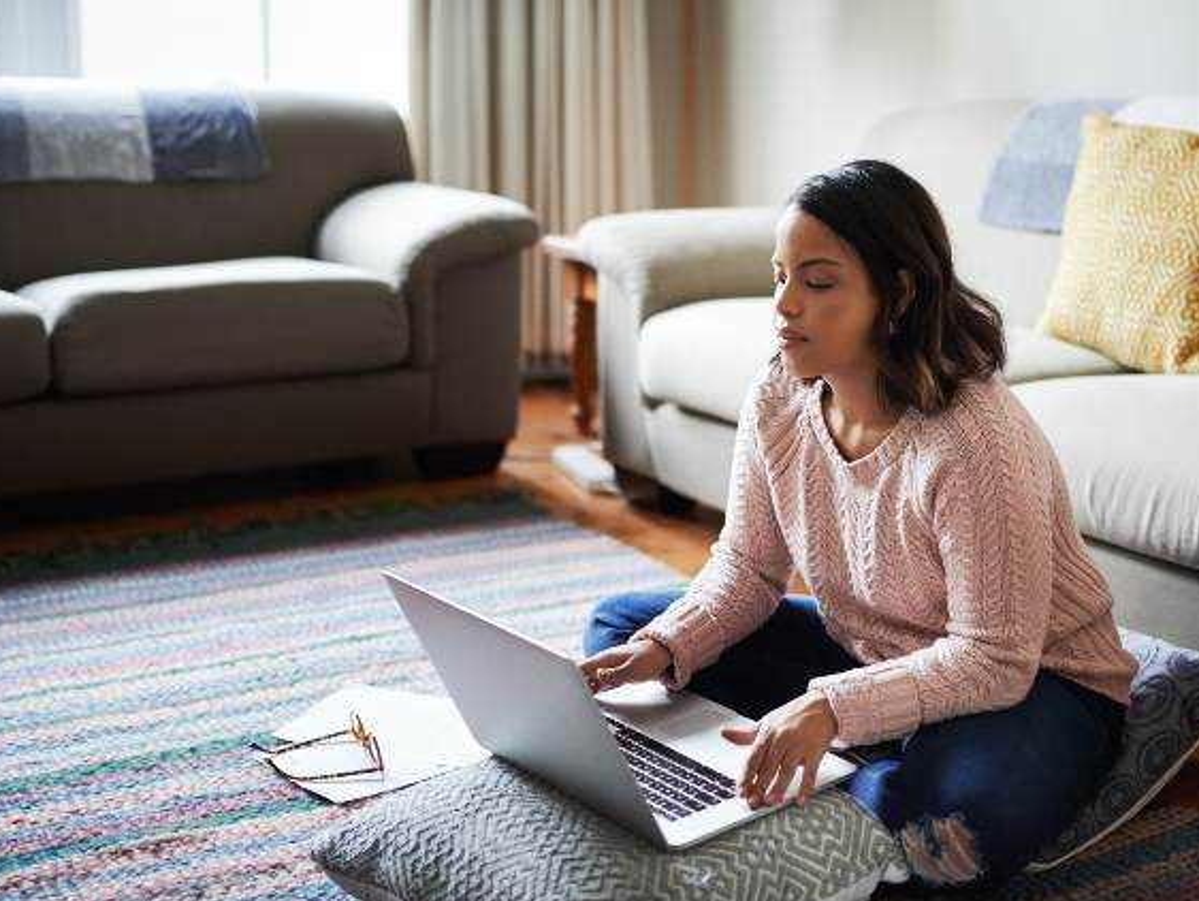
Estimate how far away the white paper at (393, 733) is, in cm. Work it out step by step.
Endpoints: (274, 770), (457, 710)
Actual span ≈ 24.0 cm
Span in pixels = √((457 - 274)² + (770 - 710)²) = 193 px
Focal length ≈ 1720 px
Depth = focal length · actual span / span in pixels = 1720 · 24.0 / 193 = 213.9 cm
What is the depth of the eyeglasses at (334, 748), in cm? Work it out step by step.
Endpoints: (274, 771), (375, 734)
Actual span ≈ 13.3 cm
Span in pixels = √((375 - 274)² + (771 - 734)²) = 108 px
Depth = focal length · actual span / span in pixels = 1720 · 13.3 / 108 = 211.8 cm
